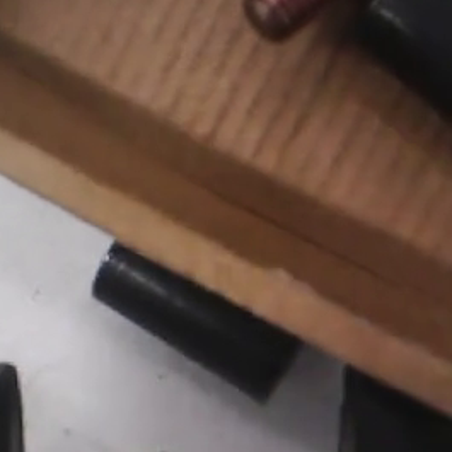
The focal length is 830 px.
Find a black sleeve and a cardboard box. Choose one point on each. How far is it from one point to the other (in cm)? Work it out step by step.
Black sleeve: at (195, 318), depth ≈ 13.1 cm
Cardboard box: at (202, 215), depth ≈ 12.0 cm
Offset in the image plane ≈ 1.7 cm
Depth offset = 13.1 - 12.0 = 1.1 cm
Total distance = √(offset in the image plane² + depth offset²) = √(1.7² + 1.1²) = 2.0 cm
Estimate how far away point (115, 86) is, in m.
0.147
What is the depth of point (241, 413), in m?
0.145
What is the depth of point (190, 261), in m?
0.107
